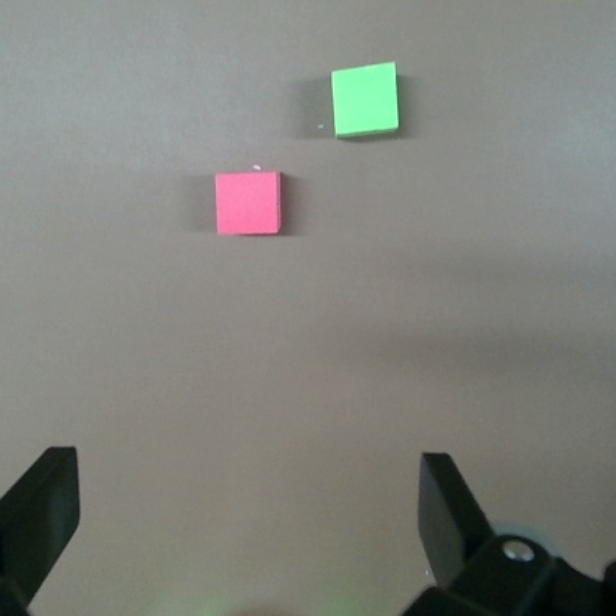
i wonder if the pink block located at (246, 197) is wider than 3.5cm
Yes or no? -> yes
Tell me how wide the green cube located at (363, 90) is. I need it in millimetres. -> about 59mm
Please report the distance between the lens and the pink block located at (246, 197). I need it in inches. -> about 22.3in
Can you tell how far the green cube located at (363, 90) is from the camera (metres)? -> about 0.545m
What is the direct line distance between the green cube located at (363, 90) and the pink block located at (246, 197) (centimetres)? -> about 15.0cm
